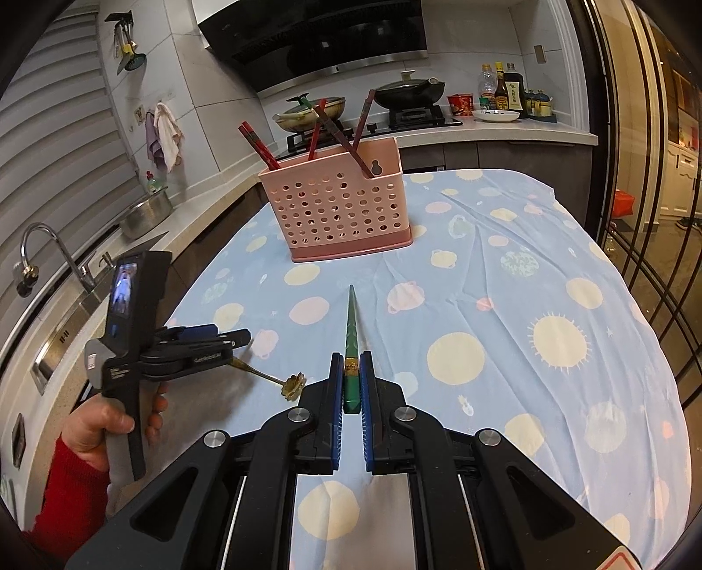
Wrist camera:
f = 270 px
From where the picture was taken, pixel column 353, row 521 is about 140 mm away.
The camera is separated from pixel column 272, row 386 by 247 mm.
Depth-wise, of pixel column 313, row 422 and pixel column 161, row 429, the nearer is pixel column 313, row 422.
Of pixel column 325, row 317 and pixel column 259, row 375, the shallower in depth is pixel column 259, row 375.
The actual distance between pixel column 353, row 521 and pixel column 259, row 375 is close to 170 mm.
